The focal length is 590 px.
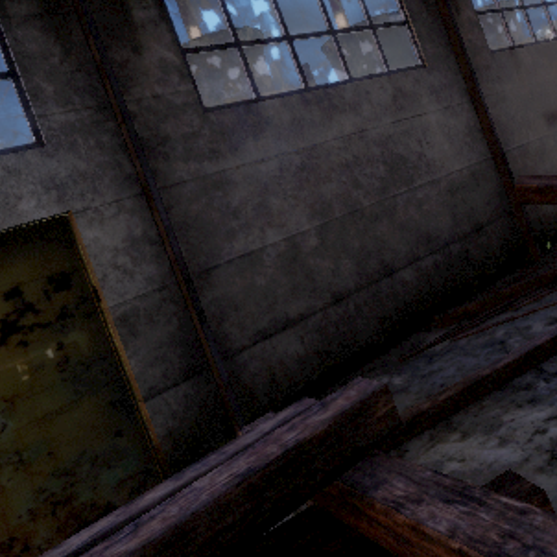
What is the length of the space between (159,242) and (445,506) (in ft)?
23.0

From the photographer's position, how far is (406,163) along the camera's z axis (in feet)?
37.2

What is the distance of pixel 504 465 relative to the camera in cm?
544

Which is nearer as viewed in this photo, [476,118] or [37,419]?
[37,419]

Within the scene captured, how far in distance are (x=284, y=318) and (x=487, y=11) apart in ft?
31.6

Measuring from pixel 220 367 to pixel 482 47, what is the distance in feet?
32.3

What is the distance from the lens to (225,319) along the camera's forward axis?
895 centimetres

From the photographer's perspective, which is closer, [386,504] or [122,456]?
[386,504]

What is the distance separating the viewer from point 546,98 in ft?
46.8

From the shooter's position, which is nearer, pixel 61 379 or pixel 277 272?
pixel 61 379

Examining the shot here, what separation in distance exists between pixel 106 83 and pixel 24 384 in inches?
163

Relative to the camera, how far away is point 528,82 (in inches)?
548

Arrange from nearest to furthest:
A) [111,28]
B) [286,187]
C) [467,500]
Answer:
[467,500]
[111,28]
[286,187]

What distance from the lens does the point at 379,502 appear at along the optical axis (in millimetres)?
2248

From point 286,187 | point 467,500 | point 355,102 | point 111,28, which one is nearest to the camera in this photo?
point 467,500

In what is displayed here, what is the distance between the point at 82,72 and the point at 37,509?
5.66 metres

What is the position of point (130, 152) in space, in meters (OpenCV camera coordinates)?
(-2.09, -1.84, 8.43)

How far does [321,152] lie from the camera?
404 inches

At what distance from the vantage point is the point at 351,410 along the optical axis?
2612 millimetres

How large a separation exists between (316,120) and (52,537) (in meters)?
7.28

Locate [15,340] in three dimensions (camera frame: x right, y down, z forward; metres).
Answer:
(-3.23, 0.72, 7.68)

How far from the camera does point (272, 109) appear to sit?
9.81 m

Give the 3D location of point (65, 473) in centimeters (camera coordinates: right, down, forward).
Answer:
(-261, 236, 783)
